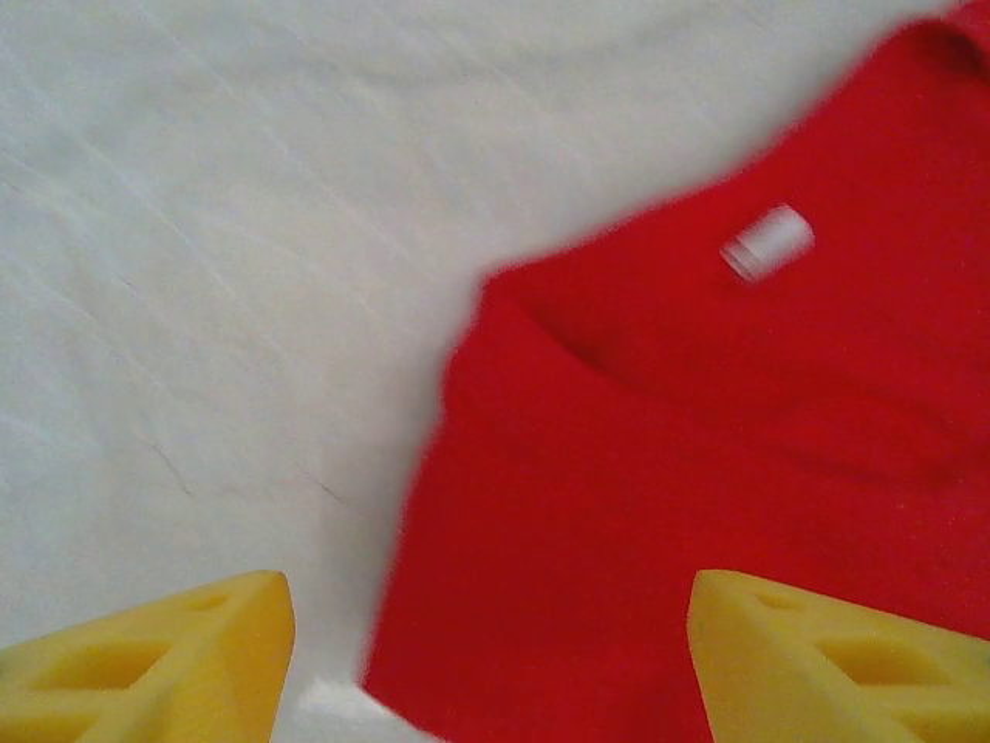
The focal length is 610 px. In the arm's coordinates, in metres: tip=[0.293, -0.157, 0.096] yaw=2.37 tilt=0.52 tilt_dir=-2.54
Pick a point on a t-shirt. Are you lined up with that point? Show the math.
T-shirt: at (696, 465)
Going straight down, the gripper lands at: (456, 516)
Offset right in the image ≈ 0.066 m
Offset up in the image ≈ 0.014 m
Image right, in the arm's axes = (cos(yaw), sin(yaw)) = (cos(2.37), sin(2.37)) = (-0.717, 0.697)
Image up, in the arm's axes = (-sin(yaw), cos(yaw)) = (-0.697, -0.717)
Move = offset right × image right + offset up × image up = 0.066 × (-0.717, 0.697) + 0.014 × (-0.697, -0.717) = (-0.057, 0.036) m
Goal = tip + move = (0.293, -0.157) + (-0.057, 0.036) = (0.236, -0.121) m
Length of the move = √((-0.057)² + 0.036²) = 0.067 m
Lined up (within 0.02 m)? 0.067 ≥ 0.02, so no
